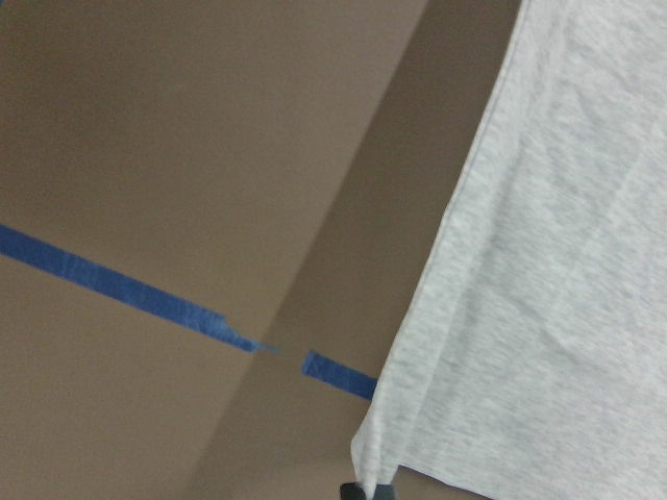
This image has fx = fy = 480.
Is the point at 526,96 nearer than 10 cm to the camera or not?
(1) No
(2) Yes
1
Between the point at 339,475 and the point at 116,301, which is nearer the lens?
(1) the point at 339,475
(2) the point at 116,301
2
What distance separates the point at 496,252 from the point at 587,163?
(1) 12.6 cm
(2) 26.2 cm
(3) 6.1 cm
3
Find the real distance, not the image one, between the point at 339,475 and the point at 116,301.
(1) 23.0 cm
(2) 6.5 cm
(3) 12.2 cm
3
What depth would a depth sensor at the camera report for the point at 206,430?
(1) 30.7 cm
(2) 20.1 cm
2
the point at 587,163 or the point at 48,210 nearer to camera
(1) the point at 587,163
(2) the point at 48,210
2
